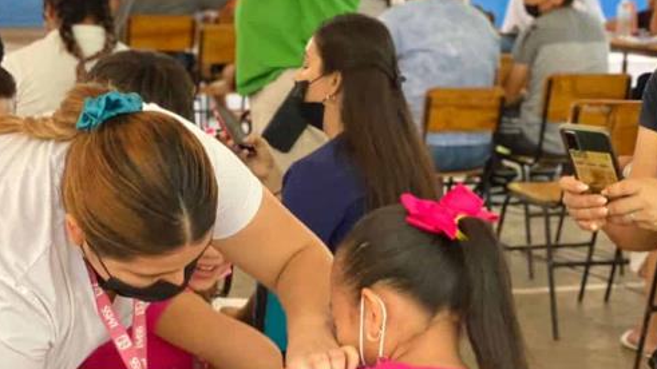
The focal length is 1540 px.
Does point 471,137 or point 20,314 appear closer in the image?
point 20,314

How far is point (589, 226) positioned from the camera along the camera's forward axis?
2.22 metres

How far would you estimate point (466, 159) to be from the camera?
6137mm

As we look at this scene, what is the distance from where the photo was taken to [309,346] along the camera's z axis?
204 centimetres

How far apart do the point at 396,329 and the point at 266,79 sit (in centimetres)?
266

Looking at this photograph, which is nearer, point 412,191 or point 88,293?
point 88,293

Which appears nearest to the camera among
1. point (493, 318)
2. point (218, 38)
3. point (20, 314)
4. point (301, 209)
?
point (20, 314)

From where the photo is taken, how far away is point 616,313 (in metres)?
5.86

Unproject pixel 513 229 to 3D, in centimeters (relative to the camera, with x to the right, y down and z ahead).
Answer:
(91, 22, 758)

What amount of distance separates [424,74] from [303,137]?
72.6 inches

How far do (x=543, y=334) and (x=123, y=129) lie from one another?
3.94 metres

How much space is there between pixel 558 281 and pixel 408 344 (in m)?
4.37

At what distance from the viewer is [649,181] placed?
7.07 feet

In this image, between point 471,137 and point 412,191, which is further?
point 471,137

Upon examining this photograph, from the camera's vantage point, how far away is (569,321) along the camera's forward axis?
5711 mm

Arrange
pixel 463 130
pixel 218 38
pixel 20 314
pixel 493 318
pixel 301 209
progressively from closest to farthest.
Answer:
pixel 20 314 → pixel 493 318 → pixel 301 209 → pixel 463 130 → pixel 218 38

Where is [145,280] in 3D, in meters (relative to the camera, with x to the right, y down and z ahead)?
(-0.21, 0.11, 1.78)

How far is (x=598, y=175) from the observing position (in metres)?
2.25

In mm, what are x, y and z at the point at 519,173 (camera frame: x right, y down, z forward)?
(939, -56, 7520)

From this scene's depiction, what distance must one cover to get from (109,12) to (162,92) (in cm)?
213

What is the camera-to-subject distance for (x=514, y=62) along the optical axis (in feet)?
22.8

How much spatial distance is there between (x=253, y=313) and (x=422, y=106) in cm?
295

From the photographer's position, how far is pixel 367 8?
7430mm
